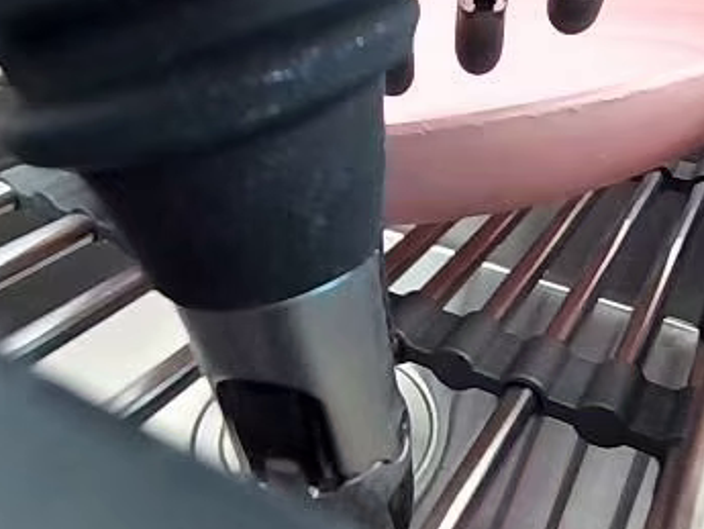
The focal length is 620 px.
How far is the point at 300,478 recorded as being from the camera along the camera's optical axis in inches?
2.75

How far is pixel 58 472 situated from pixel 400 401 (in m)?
0.040

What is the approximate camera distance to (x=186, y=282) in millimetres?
64

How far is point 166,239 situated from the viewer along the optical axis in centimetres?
6.3

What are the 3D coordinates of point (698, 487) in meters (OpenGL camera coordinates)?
(0.047, -0.030, -0.080)

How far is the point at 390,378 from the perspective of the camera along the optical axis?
0.077m

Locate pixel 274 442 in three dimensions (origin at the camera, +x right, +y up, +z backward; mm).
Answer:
(-8, -20, -70)

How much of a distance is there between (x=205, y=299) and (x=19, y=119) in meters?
0.024

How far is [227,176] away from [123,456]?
0.027 meters

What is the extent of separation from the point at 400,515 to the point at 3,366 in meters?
0.048

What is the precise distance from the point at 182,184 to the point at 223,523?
0.098ft

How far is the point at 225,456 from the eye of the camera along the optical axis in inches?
5.01

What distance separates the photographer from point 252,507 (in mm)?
53

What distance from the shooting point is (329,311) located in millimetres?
67

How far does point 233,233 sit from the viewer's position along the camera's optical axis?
0.200ft

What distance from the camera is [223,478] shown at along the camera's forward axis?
56mm

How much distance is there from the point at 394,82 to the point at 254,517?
0.260 feet

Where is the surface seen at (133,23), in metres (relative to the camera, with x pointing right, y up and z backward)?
(-0.018, 0.020, -0.054)
